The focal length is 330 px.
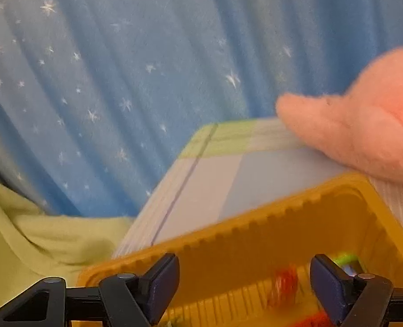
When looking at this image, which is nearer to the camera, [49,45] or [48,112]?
[49,45]

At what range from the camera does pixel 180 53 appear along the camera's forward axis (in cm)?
58.2

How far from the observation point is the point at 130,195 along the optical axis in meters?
0.869

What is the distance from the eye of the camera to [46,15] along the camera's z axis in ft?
1.939

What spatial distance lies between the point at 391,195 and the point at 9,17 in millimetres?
916

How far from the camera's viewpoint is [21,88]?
0.816m

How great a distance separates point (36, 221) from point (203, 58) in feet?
2.548

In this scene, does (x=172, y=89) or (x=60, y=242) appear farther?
(x=60, y=242)

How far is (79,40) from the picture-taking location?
2.057 feet

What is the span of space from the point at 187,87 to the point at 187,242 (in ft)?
1.350

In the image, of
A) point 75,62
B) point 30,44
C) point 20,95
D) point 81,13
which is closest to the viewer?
point 81,13

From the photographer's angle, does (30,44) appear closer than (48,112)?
Yes

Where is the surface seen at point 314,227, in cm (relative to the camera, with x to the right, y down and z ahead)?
(9.5, 5.4, 26.7)

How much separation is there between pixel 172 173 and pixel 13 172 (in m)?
0.785

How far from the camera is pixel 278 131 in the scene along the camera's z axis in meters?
0.502

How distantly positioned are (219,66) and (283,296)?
0.413 meters

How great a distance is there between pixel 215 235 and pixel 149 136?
1.694 feet

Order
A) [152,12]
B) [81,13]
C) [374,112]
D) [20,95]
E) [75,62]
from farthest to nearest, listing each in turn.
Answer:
[20,95]
[75,62]
[81,13]
[152,12]
[374,112]

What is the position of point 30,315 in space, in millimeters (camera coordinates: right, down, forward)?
(-48, 40, 75)

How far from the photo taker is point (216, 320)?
0.277 m

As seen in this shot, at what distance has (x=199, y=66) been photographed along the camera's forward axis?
0.582 meters

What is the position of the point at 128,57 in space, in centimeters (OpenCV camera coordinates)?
(-14.8, -20.9, 63.1)

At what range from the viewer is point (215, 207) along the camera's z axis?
410 millimetres
